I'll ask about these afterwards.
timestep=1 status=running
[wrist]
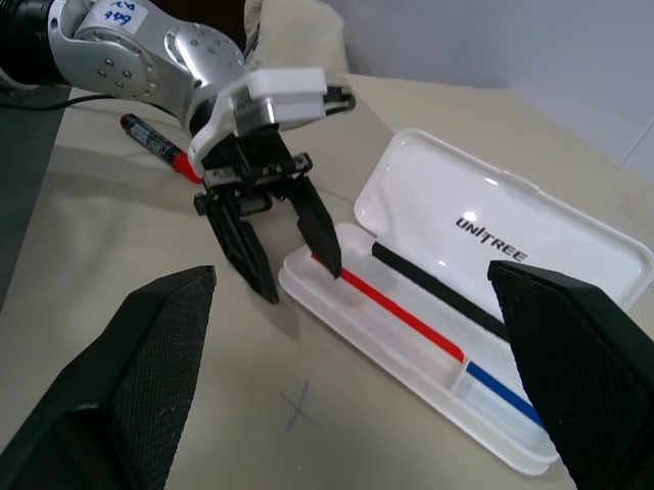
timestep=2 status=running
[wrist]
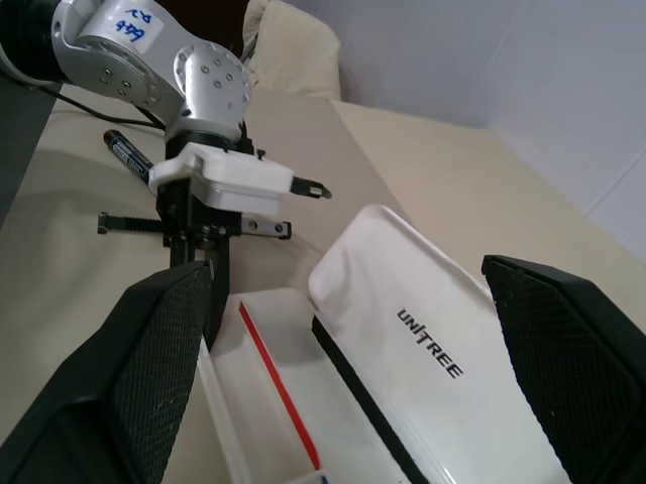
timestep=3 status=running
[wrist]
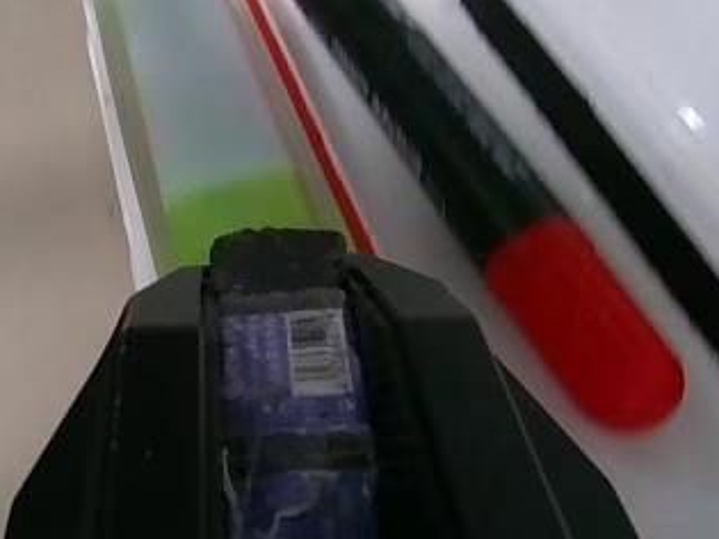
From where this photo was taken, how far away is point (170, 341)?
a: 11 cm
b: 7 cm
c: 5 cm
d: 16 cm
b: 7 cm
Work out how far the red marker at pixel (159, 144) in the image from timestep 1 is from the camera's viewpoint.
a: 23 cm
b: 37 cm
b: 37 cm
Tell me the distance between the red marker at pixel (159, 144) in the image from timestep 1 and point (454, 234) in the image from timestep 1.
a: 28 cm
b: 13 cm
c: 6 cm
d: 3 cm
a: 28 cm
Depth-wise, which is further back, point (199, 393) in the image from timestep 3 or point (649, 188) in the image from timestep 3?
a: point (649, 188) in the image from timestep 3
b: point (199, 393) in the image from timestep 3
a: point (649, 188) in the image from timestep 3
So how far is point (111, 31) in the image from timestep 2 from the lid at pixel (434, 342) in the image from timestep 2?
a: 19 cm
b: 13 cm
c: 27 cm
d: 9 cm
c: 27 cm
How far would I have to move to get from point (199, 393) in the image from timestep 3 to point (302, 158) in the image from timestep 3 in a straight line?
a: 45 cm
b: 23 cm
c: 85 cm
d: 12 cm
d: 12 cm
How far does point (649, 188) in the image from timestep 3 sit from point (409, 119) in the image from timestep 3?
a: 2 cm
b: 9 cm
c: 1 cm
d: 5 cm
d: 5 cm
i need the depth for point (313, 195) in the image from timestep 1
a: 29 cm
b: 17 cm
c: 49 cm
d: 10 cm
a: 29 cm
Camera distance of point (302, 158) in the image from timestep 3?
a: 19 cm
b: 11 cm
a: 19 cm
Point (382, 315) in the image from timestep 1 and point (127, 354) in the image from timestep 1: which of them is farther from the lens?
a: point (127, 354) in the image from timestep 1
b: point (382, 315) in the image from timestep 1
b: point (382, 315) in the image from timestep 1
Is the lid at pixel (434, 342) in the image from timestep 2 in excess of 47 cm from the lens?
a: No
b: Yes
a: No
